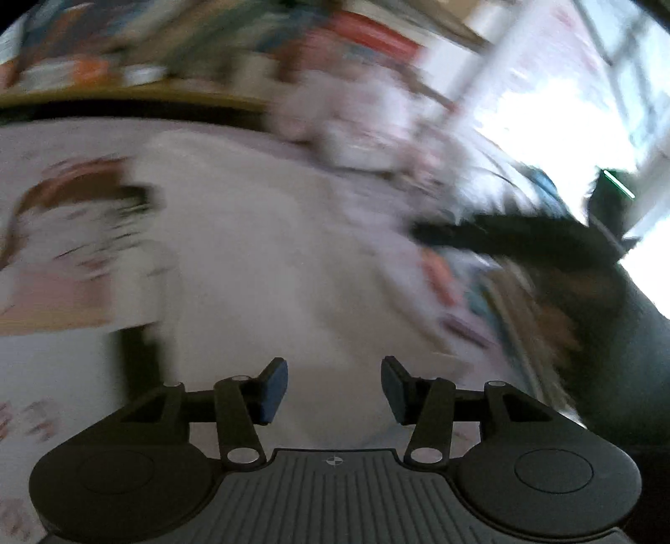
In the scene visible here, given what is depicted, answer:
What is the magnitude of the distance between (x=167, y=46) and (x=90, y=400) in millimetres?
504

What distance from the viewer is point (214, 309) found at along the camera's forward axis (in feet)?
0.697

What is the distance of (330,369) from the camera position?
0.735 ft

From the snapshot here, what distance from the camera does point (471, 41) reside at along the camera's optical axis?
1.387 ft

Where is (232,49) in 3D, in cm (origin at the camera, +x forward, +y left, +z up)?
(38.1, 17.0, 39.1)

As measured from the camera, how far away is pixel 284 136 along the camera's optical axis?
1.469 ft

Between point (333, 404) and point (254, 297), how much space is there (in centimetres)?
9.9

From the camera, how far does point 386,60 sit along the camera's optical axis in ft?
1.553

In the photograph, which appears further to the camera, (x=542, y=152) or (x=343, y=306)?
(x=542, y=152)

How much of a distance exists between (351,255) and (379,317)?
7.8cm

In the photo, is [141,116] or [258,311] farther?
[141,116]

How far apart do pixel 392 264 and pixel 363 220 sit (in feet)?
0.235

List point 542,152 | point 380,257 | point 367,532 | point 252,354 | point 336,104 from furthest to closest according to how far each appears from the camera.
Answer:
1. point 542,152
2. point 336,104
3. point 380,257
4. point 252,354
5. point 367,532

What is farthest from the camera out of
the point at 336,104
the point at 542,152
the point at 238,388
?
the point at 542,152

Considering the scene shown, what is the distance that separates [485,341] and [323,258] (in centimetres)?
20.8

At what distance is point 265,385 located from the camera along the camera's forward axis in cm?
10.3

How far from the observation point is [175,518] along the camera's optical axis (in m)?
0.037

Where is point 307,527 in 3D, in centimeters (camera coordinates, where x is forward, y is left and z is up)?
(4.0, 0.5, -4.0)

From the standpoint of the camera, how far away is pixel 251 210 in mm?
298

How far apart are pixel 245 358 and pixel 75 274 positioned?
148 mm

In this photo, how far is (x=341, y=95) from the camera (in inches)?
15.77

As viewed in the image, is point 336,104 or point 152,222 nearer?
point 152,222

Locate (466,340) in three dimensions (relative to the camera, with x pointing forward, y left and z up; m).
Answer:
(0.321, -0.144, -0.058)
